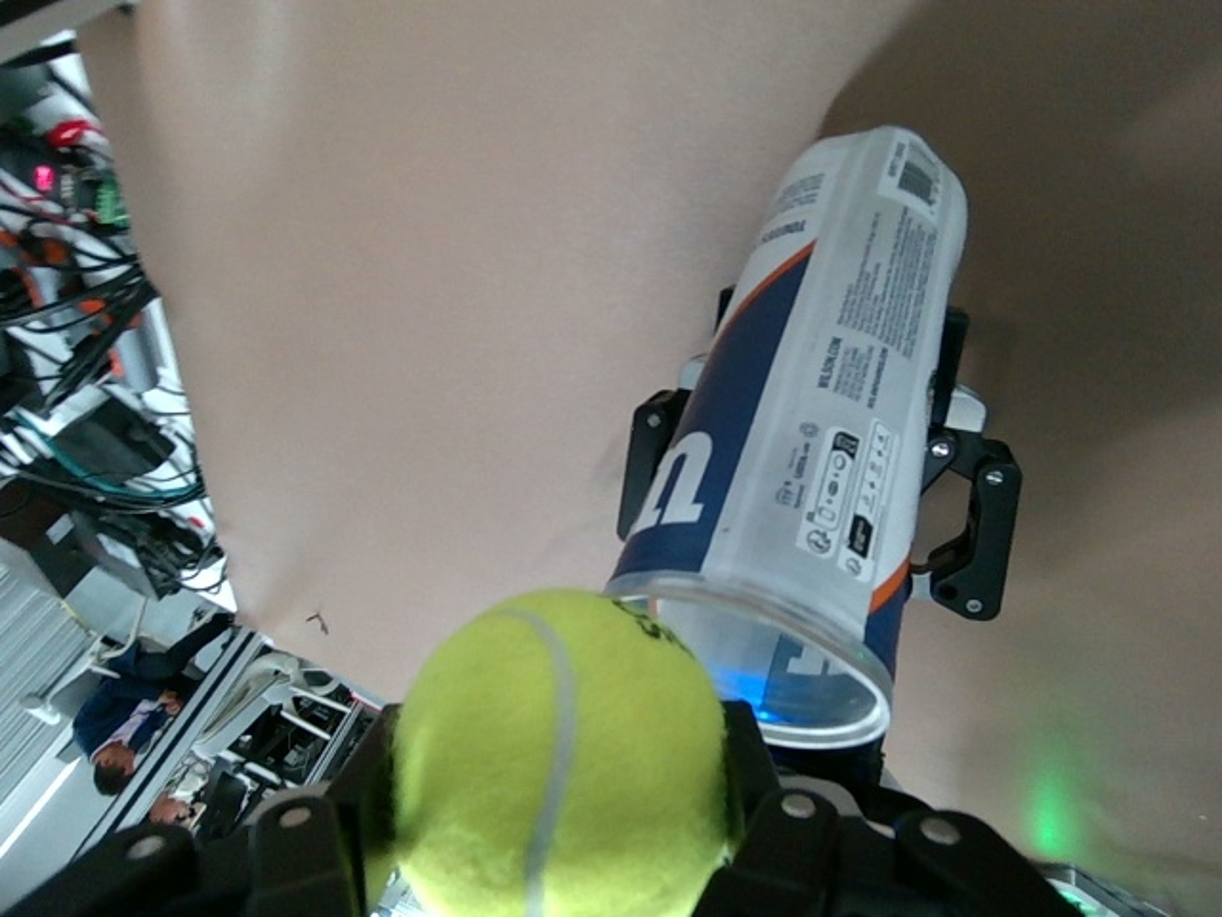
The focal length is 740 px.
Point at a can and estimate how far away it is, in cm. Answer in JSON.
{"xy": [770, 539], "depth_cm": 17.2}
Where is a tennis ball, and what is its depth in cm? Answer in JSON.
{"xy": [562, 772], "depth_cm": 11.0}
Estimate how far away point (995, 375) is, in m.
0.341
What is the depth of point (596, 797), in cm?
10.9
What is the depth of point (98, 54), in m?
0.396
